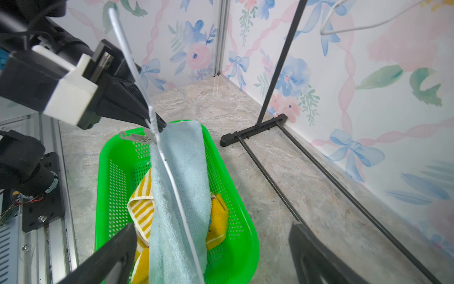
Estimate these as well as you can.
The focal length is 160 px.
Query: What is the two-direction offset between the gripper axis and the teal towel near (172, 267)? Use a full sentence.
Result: The alignment correction needed for the teal towel near (172, 267) in the gripper's own frame is 0.065 metres to the left and 0.165 metres down.
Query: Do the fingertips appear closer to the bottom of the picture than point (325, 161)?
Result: Yes.
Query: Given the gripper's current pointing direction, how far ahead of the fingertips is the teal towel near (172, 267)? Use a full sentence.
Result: The along-axis distance from the fingertips to the teal towel near (172, 267) works out to 0.066 metres.
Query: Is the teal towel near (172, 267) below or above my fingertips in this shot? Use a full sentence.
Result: In the shot, the teal towel near (172, 267) is below the fingertips.
